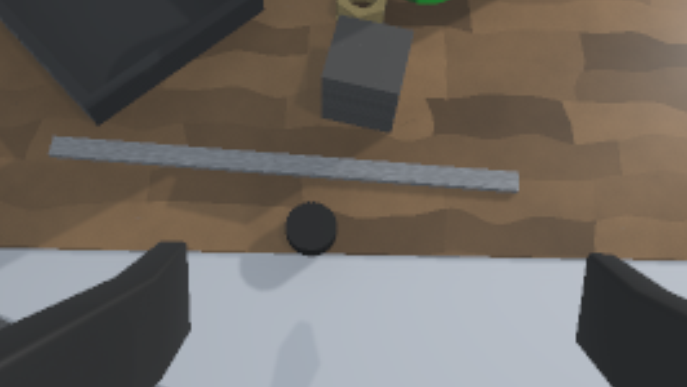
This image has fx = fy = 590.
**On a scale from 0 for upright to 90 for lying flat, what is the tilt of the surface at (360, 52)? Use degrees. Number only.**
90

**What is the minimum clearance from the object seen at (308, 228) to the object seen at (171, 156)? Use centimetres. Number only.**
2.1

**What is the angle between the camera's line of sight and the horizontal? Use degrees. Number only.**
67

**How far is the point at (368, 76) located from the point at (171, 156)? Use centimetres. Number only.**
12.8

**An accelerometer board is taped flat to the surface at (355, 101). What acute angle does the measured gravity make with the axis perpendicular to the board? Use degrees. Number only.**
90

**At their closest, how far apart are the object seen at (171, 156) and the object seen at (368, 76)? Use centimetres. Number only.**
2.2

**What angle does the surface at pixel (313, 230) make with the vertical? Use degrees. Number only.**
89

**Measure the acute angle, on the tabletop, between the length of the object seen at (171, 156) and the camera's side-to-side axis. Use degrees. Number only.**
4

